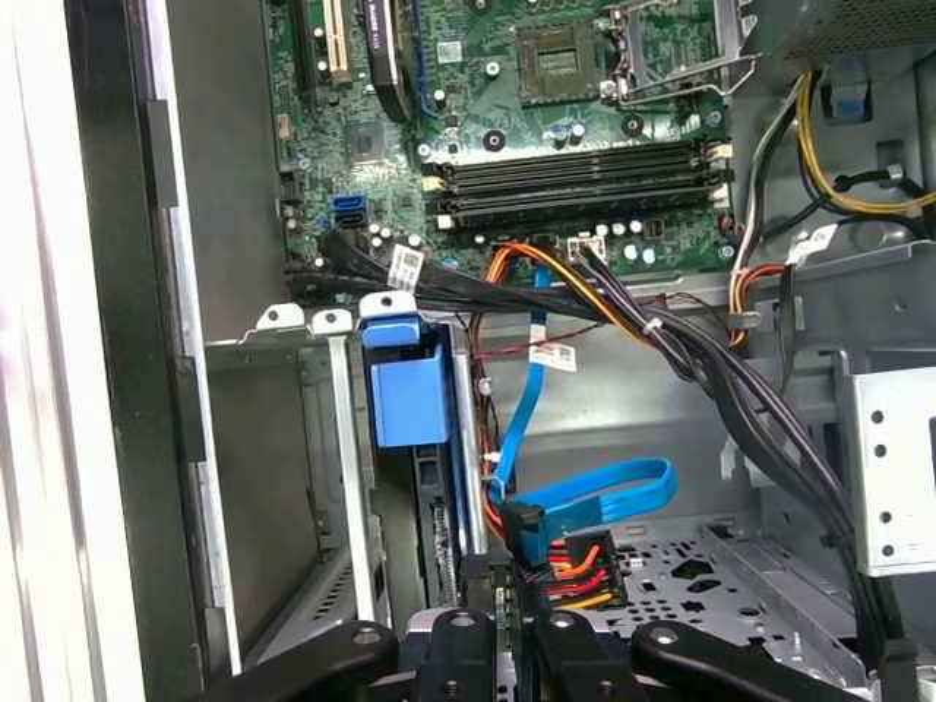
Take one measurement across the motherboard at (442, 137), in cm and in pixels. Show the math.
True size ~ 24.6 cm
Opposite edges: (275, 137), (726, 137)
Size in the image = 726 - 275 = 451 px
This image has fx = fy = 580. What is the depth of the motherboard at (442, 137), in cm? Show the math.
Depth = focal length * true size / size in the image = 580 * 24.6 / 451 = 31.6 cm
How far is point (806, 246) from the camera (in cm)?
24.7
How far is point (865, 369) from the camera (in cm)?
21.8
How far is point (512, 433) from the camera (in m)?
0.272
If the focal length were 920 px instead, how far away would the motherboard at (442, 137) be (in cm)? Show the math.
Depth = focal length * true size / size in the image = 920 * 24.6 / 451 = 50.2 cm
